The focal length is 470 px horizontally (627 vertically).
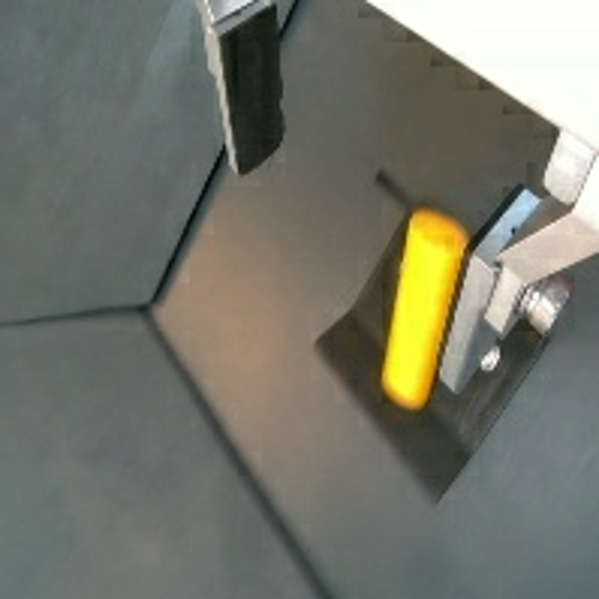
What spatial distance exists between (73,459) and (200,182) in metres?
0.214

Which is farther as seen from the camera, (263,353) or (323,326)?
(263,353)

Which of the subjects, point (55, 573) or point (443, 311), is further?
point (55, 573)

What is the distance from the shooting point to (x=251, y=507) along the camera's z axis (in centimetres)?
39.4

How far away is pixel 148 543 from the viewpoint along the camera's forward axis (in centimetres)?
37.8

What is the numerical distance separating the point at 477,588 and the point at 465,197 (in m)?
0.206

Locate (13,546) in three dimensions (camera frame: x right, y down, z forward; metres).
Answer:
(-0.226, 0.147, 0.374)

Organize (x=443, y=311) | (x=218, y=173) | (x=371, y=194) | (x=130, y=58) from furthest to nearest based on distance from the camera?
(x=218, y=173) → (x=130, y=58) → (x=371, y=194) → (x=443, y=311)

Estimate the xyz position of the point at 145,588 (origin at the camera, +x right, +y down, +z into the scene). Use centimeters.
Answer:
(-11.9, 16.9, 36.2)

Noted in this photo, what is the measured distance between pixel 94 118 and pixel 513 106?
13.39 inches

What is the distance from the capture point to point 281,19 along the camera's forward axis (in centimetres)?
40.5

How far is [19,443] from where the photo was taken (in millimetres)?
414

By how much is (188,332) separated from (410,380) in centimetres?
23.5

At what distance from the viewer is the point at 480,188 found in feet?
1.064

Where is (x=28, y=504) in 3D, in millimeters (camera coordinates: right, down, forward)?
(-223, 127, 390)

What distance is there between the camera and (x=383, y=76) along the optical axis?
0.366 metres

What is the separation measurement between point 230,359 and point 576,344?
27.8 centimetres

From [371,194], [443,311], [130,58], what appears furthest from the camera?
[130,58]

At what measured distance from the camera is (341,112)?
383 mm

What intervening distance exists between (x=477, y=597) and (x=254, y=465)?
0.196m

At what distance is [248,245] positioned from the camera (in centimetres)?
42.4

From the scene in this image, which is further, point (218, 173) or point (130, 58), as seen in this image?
point (218, 173)

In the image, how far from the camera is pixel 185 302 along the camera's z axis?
460mm
